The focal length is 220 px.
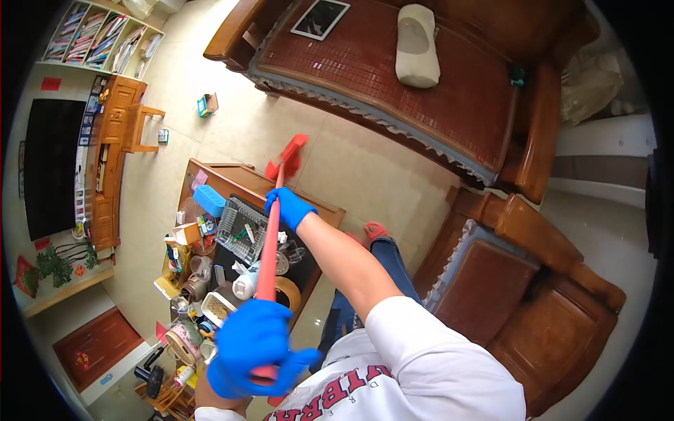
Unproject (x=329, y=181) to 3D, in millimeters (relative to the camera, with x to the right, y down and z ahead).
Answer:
(-14, -133, 1197)

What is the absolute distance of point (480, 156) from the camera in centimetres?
64.2

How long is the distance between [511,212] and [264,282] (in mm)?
685

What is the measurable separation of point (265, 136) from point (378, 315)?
1212 mm

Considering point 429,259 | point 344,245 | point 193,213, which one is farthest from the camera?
point 429,259

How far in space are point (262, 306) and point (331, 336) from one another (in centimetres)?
46.2

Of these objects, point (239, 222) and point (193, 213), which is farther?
point (193, 213)

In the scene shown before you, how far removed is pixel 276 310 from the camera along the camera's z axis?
176 millimetres

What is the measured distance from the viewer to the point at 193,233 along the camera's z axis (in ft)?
2.357

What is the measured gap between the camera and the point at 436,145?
69.7 cm

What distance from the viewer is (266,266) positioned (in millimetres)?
263

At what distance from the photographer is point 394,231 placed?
1185mm

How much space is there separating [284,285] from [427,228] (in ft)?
2.889

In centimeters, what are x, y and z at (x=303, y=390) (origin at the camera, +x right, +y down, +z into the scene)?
(-4.5, 28.5, 24.1)

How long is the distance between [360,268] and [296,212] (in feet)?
0.655

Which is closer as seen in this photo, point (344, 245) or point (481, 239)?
point (344, 245)

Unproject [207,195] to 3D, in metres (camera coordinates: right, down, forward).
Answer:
(-0.442, -0.037, 0.676)

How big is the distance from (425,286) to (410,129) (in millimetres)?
712

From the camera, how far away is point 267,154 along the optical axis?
48.27 inches

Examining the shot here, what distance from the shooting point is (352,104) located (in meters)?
0.739

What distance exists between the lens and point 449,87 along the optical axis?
2.086 ft

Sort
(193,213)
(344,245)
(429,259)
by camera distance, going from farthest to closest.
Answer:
(429,259) > (193,213) > (344,245)
